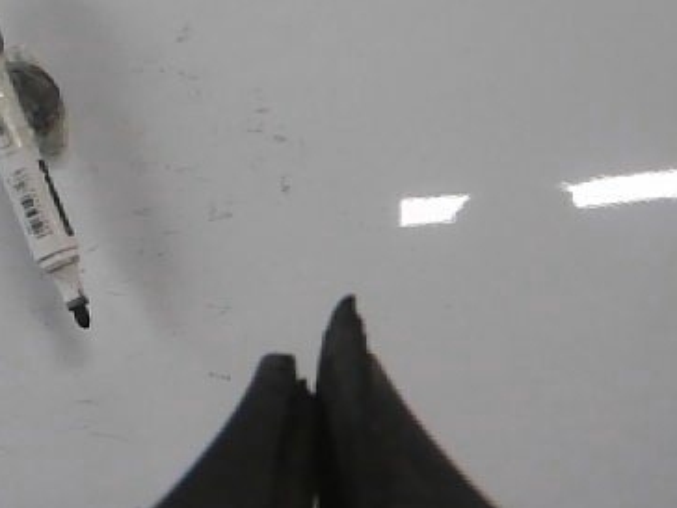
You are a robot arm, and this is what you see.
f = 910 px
> Find the distance between the point at (224,28) and the camera.
(1) 6.0 inches
(2) 8.6 inches
(3) 12.4 inches
(3) 12.4 inches
> Could you estimate how far the point at (51,34) is from the camera?
(1) 20.7 inches
(2) 12.4 inches
(2) 12.4 inches
> Has the point at (12,198) got more than 20 inches of space between it and the camera?
(1) No
(2) Yes
(1) No
> Q: distance between the point at (281,181) and the point at (12,198)?
(1) 7.3 inches
(2) 3.5 inches
(2) 3.5 inches
> Quick one: depth of the point at (358,287)?
(1) 27.8 inches
(2) 12.1 inches
(3) 18.3 inches
(2) 12.1 inches
> How far off is the point at (252,257) from whoever took this picture?
(1) 28.4 inches
(2) 18.6 inches
(3) 12.2 inches
(4) 8.0 inches
(3) 12.2 inches
